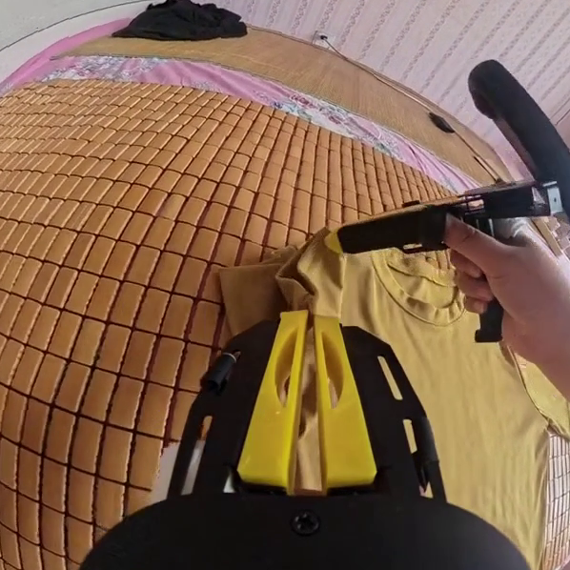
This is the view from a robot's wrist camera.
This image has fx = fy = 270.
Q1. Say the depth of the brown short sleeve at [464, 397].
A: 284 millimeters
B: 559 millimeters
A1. A

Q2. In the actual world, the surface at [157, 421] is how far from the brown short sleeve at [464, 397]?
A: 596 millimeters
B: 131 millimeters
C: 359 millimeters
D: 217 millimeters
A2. C

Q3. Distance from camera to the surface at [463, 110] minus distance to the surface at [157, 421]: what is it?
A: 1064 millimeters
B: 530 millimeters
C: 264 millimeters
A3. A

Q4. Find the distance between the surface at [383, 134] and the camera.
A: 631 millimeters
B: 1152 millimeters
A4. A

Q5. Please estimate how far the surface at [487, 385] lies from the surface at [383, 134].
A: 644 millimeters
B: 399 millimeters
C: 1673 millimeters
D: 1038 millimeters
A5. A

